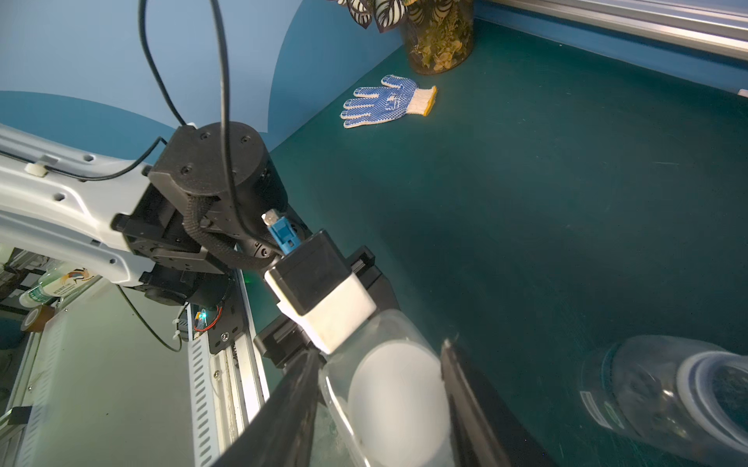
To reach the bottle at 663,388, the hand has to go right.
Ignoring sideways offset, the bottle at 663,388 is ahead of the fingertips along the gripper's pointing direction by 0.034 m.
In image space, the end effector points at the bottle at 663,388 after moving down.
